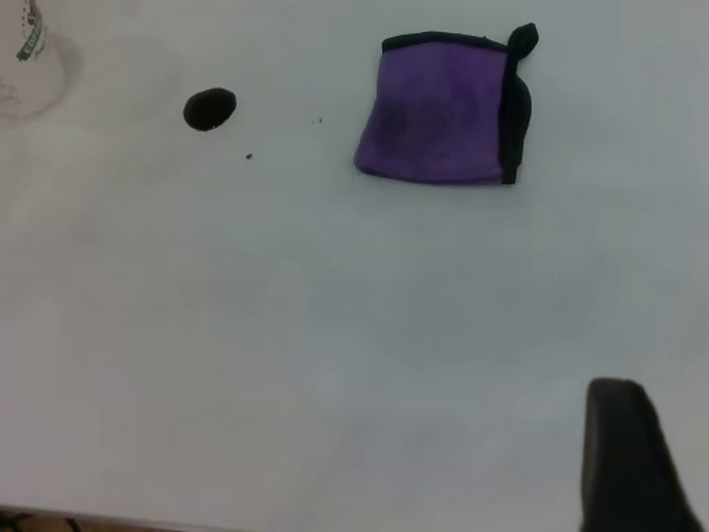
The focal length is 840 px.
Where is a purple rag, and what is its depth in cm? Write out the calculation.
Pixel: (453, 108)
Edges: (377, 92), (530, 109)
Span in the image = √((530 − 377)² + (109 − 92)²) = 154 px
Real span ≈ 10.9 cm
Distance = focal length × real span ÷ span in the image = 840 × 10.9 ÷ 154 = 59.5 cm
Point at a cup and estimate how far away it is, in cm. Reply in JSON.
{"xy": [32, 75], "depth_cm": 59.0}
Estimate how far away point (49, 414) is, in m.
0.499
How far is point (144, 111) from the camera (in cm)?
61.0
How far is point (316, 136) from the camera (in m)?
0.591
